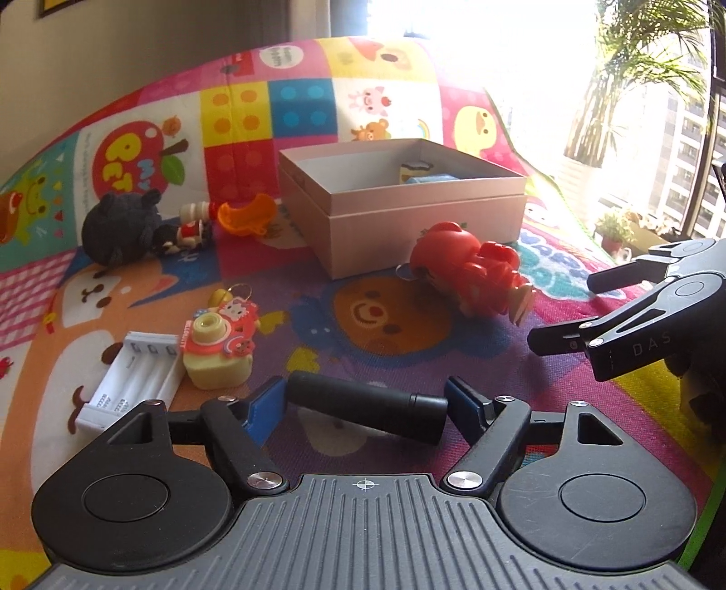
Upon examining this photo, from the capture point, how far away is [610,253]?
142.7cm

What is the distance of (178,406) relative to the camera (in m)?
0.159

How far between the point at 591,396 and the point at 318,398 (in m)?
0.156

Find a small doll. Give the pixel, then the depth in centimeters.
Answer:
(186, 232), 28.8 centimeters

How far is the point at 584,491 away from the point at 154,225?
35.9 centimetres

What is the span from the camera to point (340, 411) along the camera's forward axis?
0.455 ft

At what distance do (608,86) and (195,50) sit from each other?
1833 mm

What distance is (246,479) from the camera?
0.202ft

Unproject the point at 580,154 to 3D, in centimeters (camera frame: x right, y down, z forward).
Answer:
(110.1, -73.9, 135.3)

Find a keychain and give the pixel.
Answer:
[236,291]

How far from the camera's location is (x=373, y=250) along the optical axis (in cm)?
25.5

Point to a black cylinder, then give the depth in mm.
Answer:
[368, 406], 132 mm

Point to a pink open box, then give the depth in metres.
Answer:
[409,204], 0.246 metres

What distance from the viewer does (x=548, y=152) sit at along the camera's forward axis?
5.354 feet

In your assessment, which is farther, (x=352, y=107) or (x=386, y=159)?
(x=352, y=107)

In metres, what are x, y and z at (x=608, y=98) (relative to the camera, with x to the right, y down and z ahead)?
(1.212, -1.000, 1.127)

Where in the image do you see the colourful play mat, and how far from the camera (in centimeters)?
[409, 363], 19.0 centimeters

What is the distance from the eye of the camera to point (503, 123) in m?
0.595

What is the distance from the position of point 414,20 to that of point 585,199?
1.986 m

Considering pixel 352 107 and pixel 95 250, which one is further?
pixel 352 107

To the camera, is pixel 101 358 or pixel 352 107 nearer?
pixel 101 358

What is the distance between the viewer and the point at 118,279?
264 millimetres

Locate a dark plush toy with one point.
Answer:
[120, 227]
